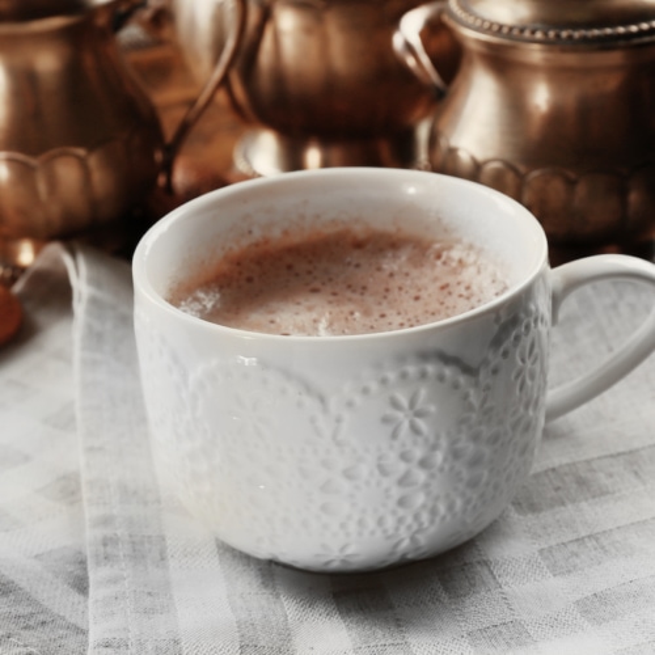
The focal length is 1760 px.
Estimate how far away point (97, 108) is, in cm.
53.0
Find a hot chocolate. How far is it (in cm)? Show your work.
Pixel: (342, 284)
Endpoints: (169, 298), (502, 277)
Span in pixels = √((502 - 169)² + (298 - 277)²) = 334 px
True span ≈ 7.9 cm
Depth = focal length · true span / span in pixels = 1760 · 7.9 / 334 = 41.6 cm
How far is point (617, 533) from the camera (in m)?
0.397
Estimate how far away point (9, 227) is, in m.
0.540
